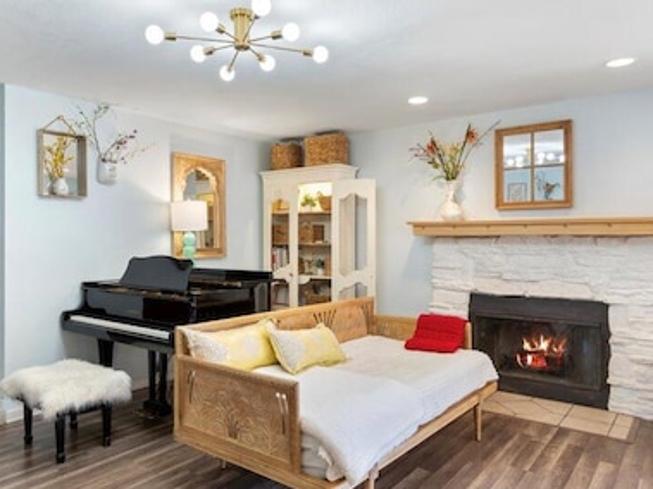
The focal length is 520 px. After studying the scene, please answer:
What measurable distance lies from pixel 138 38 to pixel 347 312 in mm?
2372

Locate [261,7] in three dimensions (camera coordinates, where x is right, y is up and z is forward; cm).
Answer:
(-26, 94, 201)

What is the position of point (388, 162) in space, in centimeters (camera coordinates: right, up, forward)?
(60, 82, 518)

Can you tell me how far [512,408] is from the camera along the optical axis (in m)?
4.13

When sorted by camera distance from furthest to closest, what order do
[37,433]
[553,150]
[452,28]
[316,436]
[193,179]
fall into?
[193,179], [553,150], [37,433], [452,28], [316,436]

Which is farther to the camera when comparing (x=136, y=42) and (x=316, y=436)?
(x=136, y=42)

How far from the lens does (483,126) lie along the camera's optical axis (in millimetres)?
4631

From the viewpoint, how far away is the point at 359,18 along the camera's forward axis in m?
2.51

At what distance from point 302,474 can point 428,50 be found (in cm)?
234

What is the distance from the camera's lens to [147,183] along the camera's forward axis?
448 centimetres

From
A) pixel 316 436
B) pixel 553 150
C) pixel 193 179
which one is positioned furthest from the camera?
pixel 193 179

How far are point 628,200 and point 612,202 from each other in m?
0.10

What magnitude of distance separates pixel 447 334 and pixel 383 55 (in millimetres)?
1910

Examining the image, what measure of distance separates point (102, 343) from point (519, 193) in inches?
141

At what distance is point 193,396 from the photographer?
2.73 metres

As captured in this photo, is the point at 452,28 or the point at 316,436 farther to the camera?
the point at 452,28

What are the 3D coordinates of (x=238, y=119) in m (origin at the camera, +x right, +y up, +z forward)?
(-0.81, 1.15, 4.70)

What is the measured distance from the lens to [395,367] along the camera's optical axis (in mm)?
3198

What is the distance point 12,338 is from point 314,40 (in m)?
2.90

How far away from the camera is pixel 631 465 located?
3.13 m

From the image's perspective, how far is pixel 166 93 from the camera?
12.4 feet

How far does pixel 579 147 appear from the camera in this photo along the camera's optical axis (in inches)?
166
